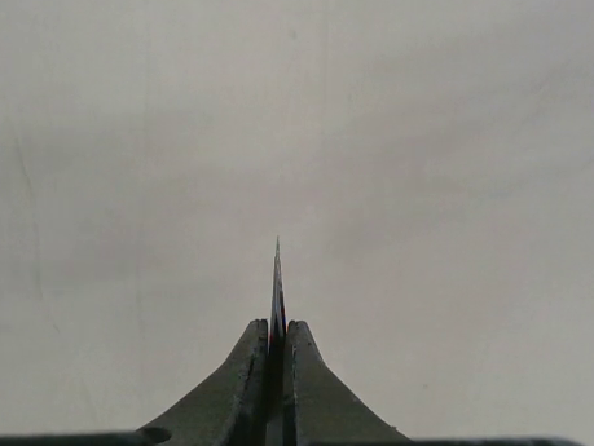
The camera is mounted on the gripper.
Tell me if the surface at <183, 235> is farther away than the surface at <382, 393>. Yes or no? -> no
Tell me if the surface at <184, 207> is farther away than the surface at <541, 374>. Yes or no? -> no
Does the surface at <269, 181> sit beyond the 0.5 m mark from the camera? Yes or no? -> no
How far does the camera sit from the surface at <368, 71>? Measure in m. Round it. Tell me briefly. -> Looks like 0.24 m.
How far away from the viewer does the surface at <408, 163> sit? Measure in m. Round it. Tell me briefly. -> Roughly 0.25 m.
